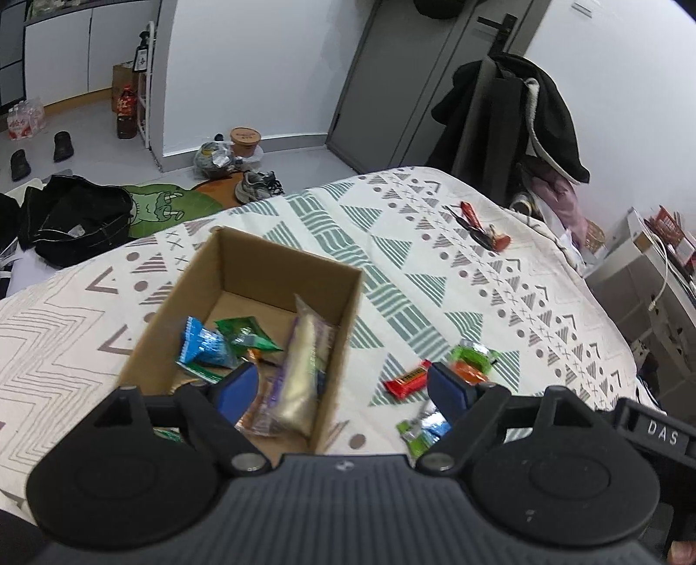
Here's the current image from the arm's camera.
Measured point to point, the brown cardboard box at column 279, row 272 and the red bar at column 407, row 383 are 173 mm apart.
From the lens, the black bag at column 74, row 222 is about 603 mm away.
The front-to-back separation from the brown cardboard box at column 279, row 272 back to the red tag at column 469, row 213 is 309 mm.
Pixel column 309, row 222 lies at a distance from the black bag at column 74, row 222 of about 657 mm.
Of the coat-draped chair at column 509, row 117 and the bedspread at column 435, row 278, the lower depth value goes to the bedspread.
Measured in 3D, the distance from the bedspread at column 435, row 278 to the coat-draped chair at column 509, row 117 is 469 mm.
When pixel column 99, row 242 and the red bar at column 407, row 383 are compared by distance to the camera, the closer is the red bar at column 407, row 383.
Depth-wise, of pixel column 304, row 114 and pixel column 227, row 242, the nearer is pixel column 227, row 242.
